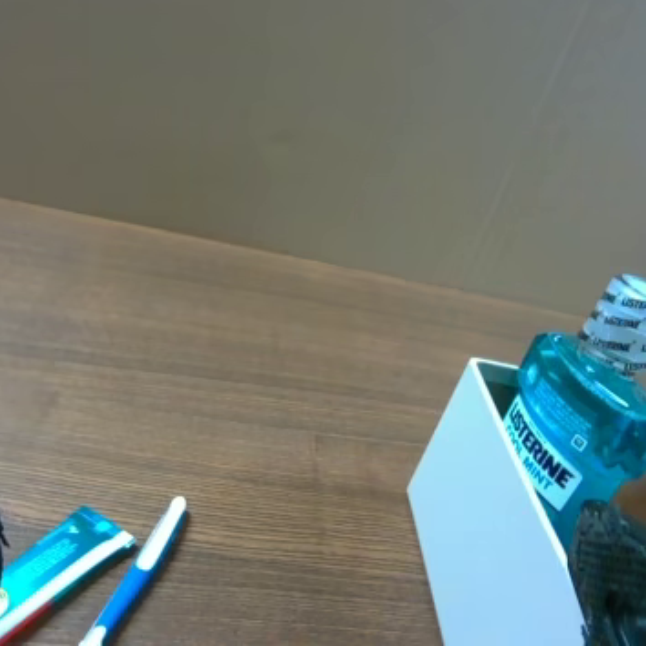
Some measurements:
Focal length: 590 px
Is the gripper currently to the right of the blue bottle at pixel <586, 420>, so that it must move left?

Nope.

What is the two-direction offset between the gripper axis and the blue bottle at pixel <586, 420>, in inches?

5.0 in to the right and 3.1 in down.

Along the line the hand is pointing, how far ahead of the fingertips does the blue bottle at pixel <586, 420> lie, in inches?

Around 5.4 in.

